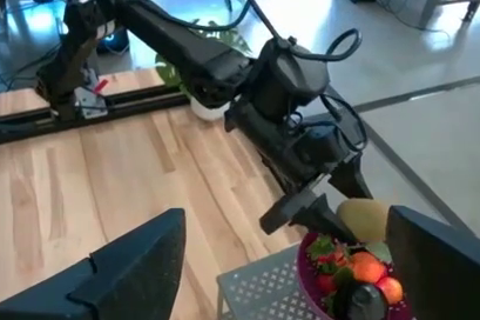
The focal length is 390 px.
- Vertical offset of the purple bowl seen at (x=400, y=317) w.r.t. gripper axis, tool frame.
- Roughly 9.9 inches down.
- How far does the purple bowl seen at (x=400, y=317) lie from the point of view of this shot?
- That's 16.6 inches.
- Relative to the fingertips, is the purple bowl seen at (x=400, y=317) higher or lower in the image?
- The purple bowl seen at (x=400, y=317) is lower in the image.
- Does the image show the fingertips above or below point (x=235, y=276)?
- The fingertips appear above point (x=235, y=276) in the image.
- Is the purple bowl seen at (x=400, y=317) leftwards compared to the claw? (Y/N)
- N.
